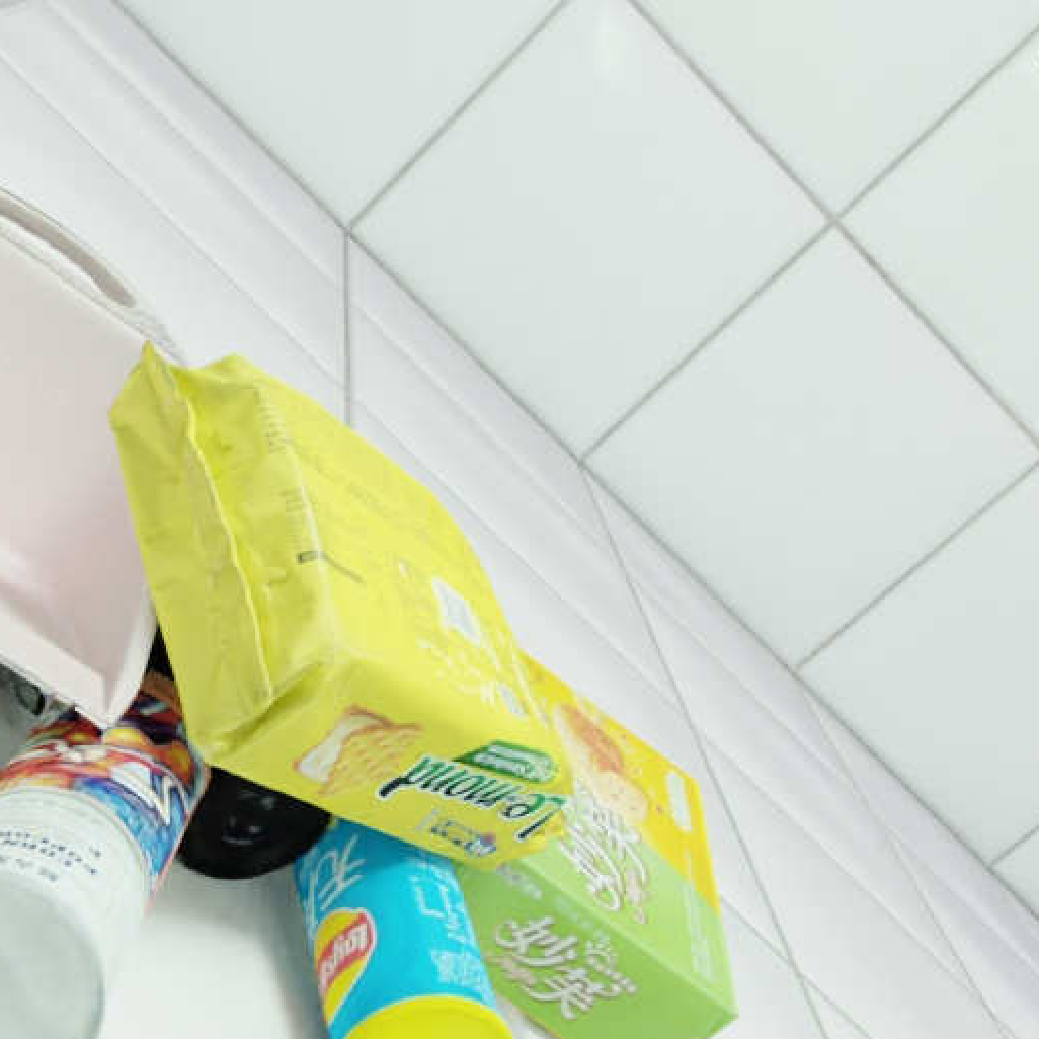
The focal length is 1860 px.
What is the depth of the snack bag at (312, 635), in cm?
73.4
